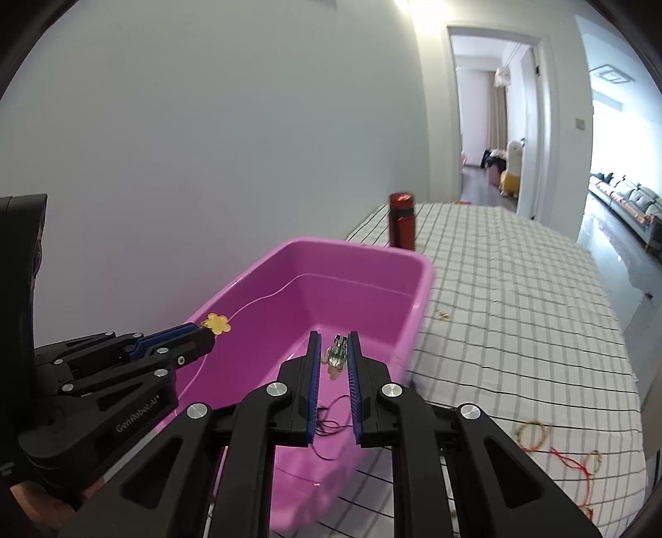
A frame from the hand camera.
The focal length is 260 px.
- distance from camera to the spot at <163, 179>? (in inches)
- 11.1 in
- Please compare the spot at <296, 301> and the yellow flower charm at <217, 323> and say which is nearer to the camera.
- the yellow flower charm at <217, 323>
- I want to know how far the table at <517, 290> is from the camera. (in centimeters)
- 50.4 cm
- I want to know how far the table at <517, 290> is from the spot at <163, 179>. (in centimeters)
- 74.9 cm
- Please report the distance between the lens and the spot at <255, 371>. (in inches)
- 15.3 in
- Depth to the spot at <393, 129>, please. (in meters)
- 0.995 m
